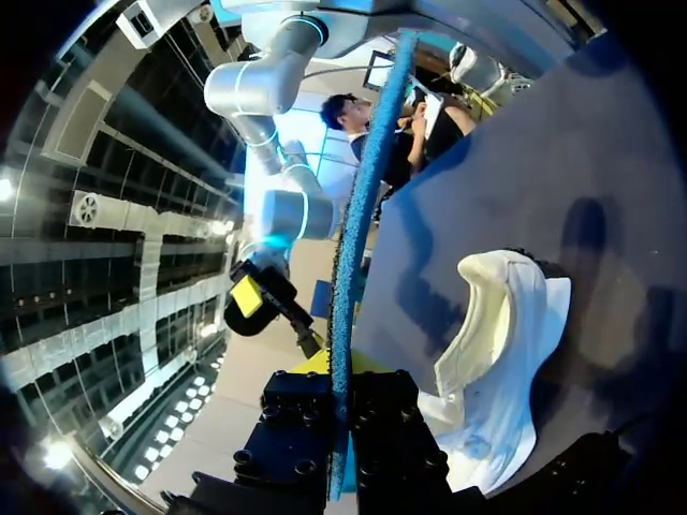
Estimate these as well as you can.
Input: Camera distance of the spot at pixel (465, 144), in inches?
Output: 15.4 inches.
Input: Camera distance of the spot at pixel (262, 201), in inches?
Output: 16.4 inches.
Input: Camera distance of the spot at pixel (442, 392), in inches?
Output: 6.9 inches.
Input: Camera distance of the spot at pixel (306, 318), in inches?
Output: 12.1 inches.
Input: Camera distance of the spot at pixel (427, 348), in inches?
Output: 15.8 inches.
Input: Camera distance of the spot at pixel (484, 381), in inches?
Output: 5.0 inches.
